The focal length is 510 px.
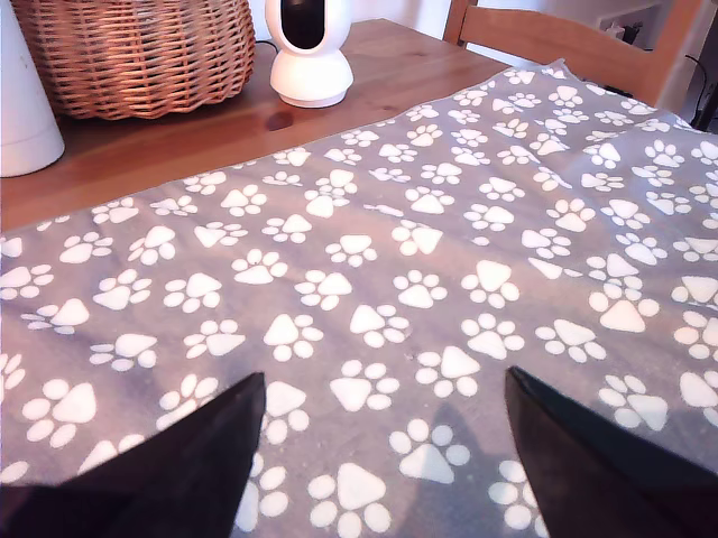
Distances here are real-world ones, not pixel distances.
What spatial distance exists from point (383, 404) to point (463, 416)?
0.124 ft

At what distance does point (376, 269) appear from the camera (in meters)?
0.32

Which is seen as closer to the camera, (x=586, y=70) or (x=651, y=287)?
(x=651, y=287)

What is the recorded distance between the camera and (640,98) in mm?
598

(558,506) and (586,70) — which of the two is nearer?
(558,506)

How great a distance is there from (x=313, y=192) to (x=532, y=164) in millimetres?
177

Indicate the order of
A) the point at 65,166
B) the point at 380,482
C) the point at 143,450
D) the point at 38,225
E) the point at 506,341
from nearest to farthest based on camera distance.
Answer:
the point at 143,450
the point at 380,482
the point at 506,341
the point at 38,225
the point at 65,166

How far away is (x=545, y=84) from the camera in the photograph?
1.749 feet

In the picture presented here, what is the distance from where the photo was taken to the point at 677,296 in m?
0.30

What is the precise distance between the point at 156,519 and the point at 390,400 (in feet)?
0.56

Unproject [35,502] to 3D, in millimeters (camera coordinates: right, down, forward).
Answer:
(-36, 26, 57)

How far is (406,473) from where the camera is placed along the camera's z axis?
0.708 feet

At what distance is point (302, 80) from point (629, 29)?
1.06m

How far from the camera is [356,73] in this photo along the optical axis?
575mm

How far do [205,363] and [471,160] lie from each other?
271mm

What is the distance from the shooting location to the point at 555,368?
0.26 metres

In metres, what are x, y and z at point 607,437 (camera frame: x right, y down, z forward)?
(0.045, 0.030, 0.092)

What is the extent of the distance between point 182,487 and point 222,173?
341 millimetres

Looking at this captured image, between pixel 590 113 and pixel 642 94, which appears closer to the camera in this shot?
pixel 590 113

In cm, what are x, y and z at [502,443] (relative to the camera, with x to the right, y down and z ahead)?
(6.4, 7.7, 22.6)

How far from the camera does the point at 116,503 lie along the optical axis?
71mm

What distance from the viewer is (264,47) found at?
24.87 inches

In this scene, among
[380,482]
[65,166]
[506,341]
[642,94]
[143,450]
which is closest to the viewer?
[143,450]
